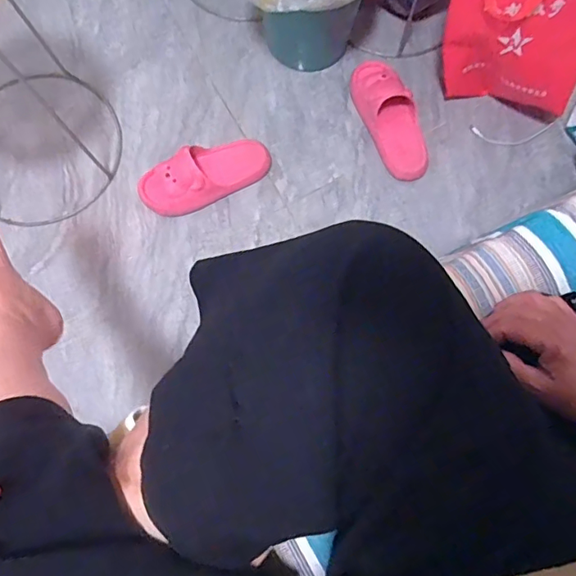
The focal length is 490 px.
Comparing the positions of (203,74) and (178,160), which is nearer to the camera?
(178,160)

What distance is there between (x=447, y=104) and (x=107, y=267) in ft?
2.706

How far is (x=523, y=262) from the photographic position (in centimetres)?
48.0

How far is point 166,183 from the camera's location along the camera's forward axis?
989 mm

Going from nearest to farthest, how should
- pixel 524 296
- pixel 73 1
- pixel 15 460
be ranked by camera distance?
pixel 15 460 < pixel 524 296 < pixel 73 1

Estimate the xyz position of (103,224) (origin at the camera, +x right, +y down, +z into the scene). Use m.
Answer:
(-0.384, -0.133, 1.030)

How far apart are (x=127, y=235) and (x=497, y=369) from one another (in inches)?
33.35

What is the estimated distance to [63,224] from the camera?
1.033 m

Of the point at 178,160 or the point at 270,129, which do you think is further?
the point at 270,129

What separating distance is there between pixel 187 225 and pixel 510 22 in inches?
28.65

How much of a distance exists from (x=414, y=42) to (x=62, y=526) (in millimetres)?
1272

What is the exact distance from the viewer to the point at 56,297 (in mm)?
985

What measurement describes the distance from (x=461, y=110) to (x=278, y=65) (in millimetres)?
433

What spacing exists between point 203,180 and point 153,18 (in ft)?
1.691

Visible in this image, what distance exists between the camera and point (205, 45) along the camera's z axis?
3.884 feet

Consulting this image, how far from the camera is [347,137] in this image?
3.608 ft

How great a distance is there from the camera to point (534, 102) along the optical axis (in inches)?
40.96

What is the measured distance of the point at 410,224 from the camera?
1.047 m

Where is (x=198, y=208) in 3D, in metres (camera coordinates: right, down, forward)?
(-0.185, -0.165, 1.021)

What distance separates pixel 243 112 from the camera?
3.659 feet

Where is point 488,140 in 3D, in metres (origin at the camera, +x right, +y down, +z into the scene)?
(0.441, -0.324, 1.081)

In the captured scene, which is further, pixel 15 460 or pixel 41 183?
pixel 41 183

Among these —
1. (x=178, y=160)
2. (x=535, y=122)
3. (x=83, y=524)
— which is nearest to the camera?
(x=83, y=524)
